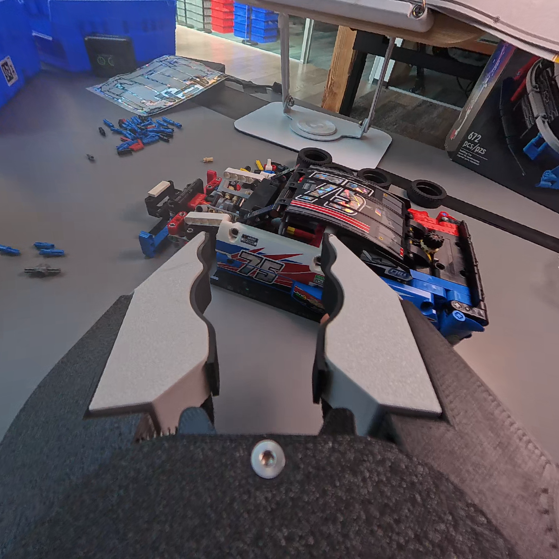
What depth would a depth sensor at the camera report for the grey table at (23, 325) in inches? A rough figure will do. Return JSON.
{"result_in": 7}
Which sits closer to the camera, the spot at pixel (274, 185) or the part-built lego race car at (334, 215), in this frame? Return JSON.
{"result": "part-built lego race car at (334, 215)"}
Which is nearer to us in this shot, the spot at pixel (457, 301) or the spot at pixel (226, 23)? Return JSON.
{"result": "spot at pixel (457, 301)"}
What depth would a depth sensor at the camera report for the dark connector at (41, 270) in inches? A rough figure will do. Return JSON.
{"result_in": 8}
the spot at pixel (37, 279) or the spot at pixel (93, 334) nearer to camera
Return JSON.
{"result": "spot at pixel (93, 334)"}
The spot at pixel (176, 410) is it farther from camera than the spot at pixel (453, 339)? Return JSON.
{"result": false}
